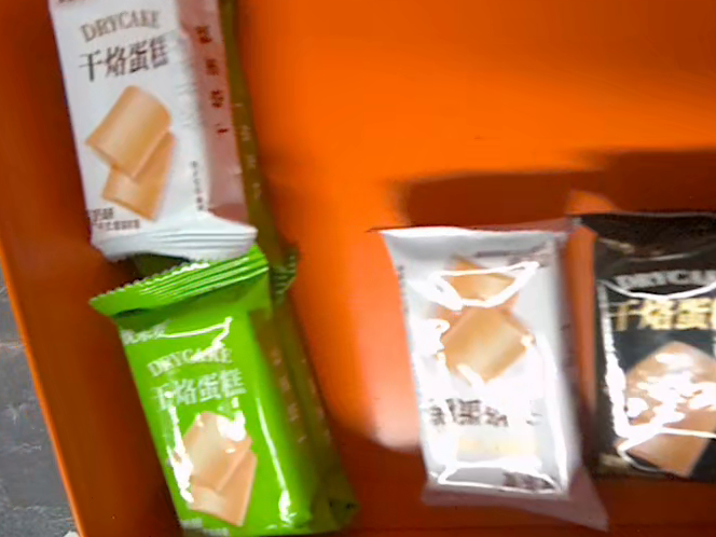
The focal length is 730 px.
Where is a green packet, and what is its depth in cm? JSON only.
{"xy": [212, 342], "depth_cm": 20.1}
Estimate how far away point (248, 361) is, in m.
0.199
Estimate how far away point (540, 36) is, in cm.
18.8
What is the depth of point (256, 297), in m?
0.199
